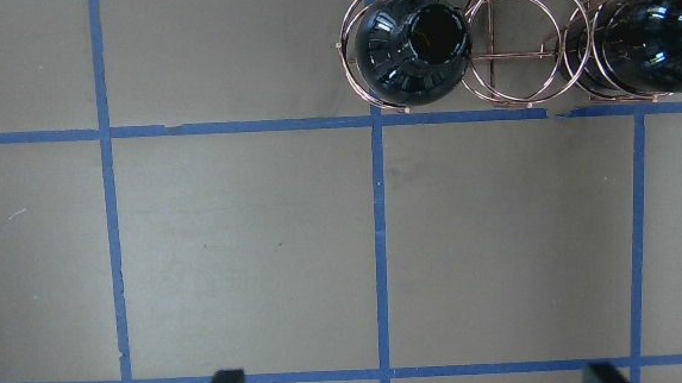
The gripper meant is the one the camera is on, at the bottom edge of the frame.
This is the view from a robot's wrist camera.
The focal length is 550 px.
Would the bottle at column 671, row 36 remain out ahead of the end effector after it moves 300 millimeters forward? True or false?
False
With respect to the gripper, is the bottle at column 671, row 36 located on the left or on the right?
From what I can see, right.
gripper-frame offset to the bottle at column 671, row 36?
Shift 162 millimeters right, 124 millimeters up and 168 millimeters forward.
